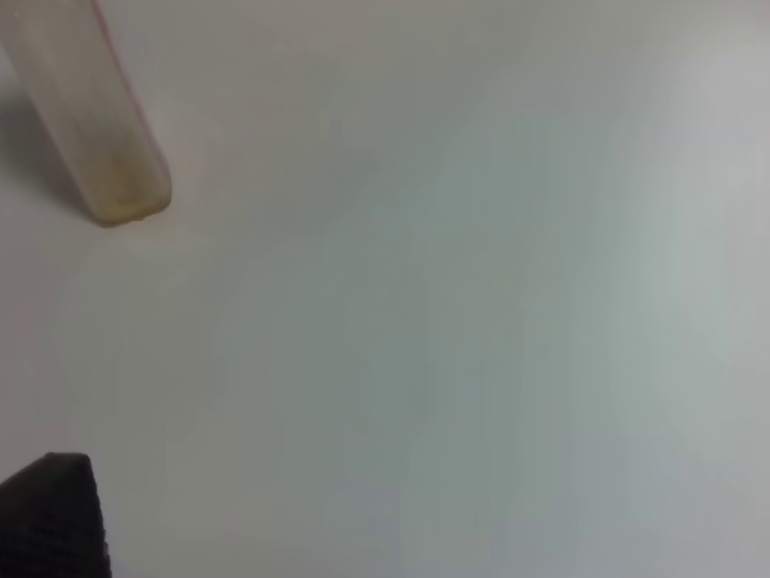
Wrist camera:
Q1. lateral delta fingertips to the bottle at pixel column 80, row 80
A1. 15.7 cm to the left

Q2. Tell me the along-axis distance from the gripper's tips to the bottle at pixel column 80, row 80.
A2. approx. 30.3 cm

